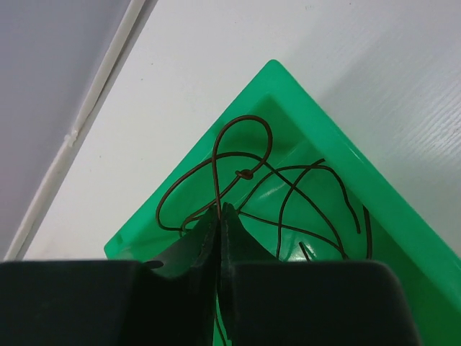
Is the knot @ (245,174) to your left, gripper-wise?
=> no
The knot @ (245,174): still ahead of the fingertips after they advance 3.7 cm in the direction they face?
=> no
